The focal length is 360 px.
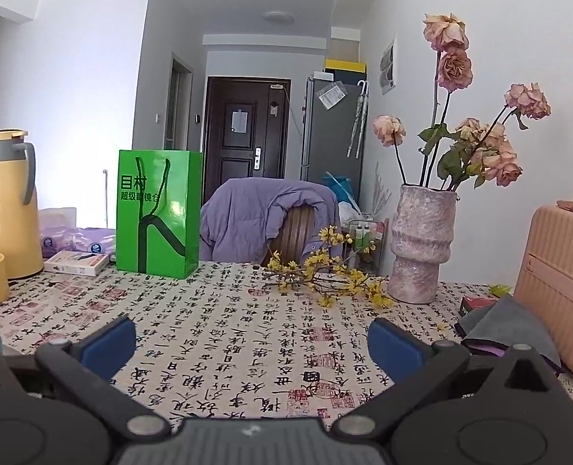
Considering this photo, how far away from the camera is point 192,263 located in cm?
76.9

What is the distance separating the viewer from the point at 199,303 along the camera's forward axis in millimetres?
620

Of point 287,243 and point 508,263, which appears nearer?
point 508,263

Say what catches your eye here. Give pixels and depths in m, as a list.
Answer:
- green bag (158, 213): 0.712 m

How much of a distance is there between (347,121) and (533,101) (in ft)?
8.926

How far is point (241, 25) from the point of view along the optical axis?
12.824 ft

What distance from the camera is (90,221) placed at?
9.330 ft

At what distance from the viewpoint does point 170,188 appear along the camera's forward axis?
70.2cm

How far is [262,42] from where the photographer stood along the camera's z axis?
14.022ft

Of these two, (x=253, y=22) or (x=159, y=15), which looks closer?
(x=159, y=15)

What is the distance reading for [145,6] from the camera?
8.122ft

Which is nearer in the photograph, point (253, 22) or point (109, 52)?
point (109, 52)

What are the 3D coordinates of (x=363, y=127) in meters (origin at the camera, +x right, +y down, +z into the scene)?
(0.715, -0.953, 3.124)

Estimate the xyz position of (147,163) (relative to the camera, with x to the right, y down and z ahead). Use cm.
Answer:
(-28.6, -14.6, 69.5)

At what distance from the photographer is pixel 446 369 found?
0.074 meters

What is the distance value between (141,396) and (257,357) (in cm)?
16.9

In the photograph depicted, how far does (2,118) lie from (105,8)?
154.4 centimetres

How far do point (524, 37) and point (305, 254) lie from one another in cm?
106.5
